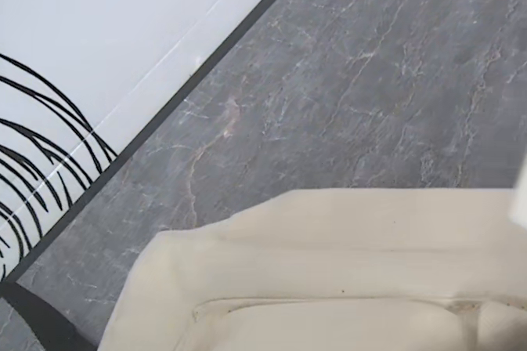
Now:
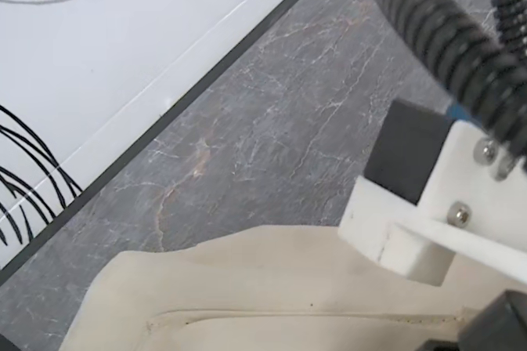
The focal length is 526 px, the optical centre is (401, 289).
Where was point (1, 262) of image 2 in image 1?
[43, 228]
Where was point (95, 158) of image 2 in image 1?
[127, 121]
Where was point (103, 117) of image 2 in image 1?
[134, 79]
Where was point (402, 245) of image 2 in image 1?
moved
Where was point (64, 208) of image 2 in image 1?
[100, 173]
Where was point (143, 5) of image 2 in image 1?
out of view
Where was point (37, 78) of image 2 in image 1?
[66, 40]
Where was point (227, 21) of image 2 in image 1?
out of view
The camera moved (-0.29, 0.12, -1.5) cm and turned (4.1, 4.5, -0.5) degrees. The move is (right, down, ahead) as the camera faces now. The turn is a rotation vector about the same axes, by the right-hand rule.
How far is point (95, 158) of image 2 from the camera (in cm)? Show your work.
Same point in image 1: (127, 121)
Lens distortion: small, but non-square pixels can throw off triangulation
Depth ≈ 44.7 cm
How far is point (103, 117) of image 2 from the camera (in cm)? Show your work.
Same point in image 1: (134, 79)
Lens distortion: small, but non-square pixels can throw off triangulation
Depth ≈ 43.6 cm
